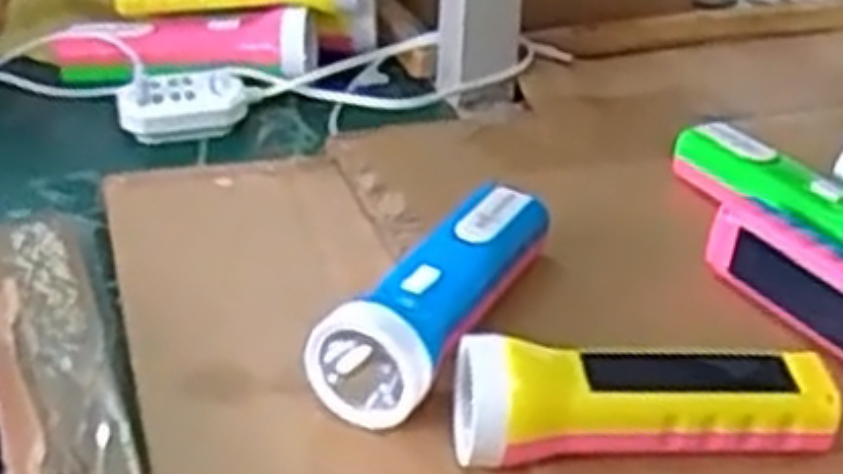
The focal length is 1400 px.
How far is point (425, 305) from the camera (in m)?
0.646
